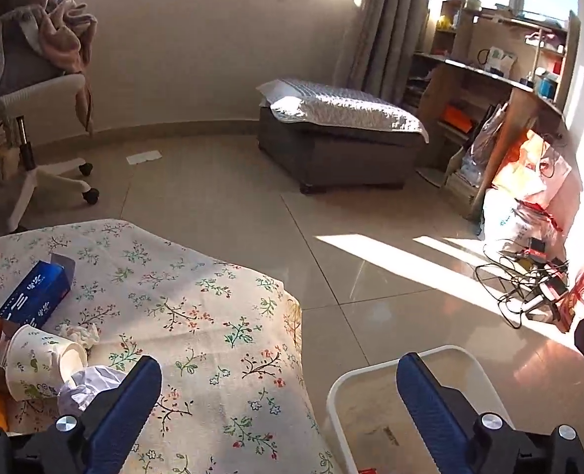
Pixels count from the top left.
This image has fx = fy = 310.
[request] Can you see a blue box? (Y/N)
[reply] Y
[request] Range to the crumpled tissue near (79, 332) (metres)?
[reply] Depth: 0.256 meters.
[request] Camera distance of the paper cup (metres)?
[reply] 0.191 meters, roughly.
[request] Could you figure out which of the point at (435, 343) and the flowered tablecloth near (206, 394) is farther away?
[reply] The point at (435, 343) is further.
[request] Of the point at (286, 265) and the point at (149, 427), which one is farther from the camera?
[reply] Looks like the point at (286, 265).
